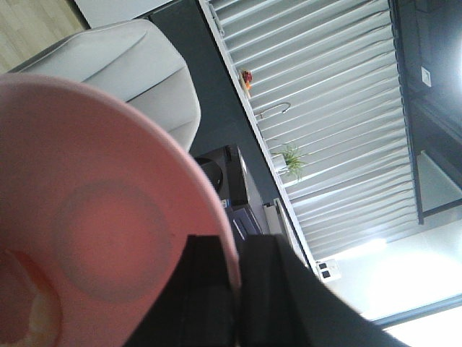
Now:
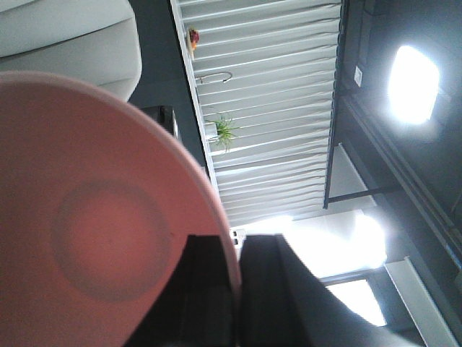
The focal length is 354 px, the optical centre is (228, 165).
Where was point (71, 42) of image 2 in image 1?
[136, 100]
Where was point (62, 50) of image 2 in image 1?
hidden
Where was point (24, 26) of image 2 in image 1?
hidden
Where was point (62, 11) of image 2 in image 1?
[124, 74]
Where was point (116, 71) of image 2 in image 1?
[178, 117]
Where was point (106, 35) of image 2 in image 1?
[164, 87]
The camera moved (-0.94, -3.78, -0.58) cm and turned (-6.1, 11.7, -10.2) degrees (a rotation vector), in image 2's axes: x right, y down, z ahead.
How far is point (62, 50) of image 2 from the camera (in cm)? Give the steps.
Match in image 1: hidden, so can't triangulate
Depth by eye ≈ 99.9 cm
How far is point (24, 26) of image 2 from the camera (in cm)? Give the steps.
Match in image 1: hidden, so can't triangulate
Depth by eye ≈ 91.0 cm
